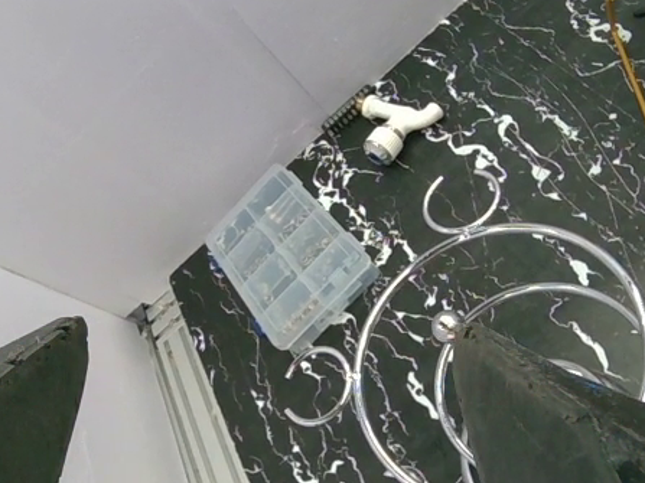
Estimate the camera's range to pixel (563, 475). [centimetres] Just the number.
9.5

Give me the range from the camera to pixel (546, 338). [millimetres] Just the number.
543

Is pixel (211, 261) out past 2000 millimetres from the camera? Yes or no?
No.

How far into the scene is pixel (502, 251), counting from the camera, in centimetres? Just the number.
59.8

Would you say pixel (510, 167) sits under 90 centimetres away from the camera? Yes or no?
Yes.

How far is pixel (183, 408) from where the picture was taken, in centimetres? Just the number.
75.1

